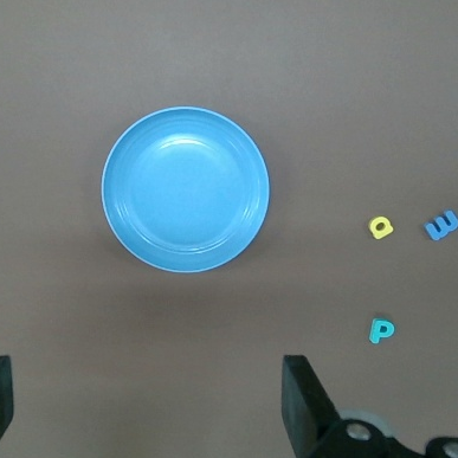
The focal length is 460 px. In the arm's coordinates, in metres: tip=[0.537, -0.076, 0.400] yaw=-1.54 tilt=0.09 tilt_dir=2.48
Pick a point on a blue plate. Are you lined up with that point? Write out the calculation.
Blue plate: at (186, 189)
Going straight down, the gripper lands at: (187, 192)
Offset right in the picture ≈ -0.001 m
Offset up in the picture ≈ 0.003 m
Picture right, in the arm's axes = (cos(yaw), sin(yaw)) = (cos(-1.54), sin(-1.54)) = (0.031, -1.000)
Picture up, in the arm's axes = (-sin(yaw), cos(yaw)) = (1.000, 0.031)
Move = offset right × picture right + offset up × picture up = -0.001 × (0.031, -1.000) + 0.003 × (1.000, 0.031) = (0.003, 0.001) m
Goal = tip + move = (0.537, -0.076) + (0.003, 0.001) = (0.540, -0.075) m
Length of the move = √(0.003² + 0.001²) = 0.003 m
Lined up (within 0.02 m)? 0.003 < 0.02, so yes
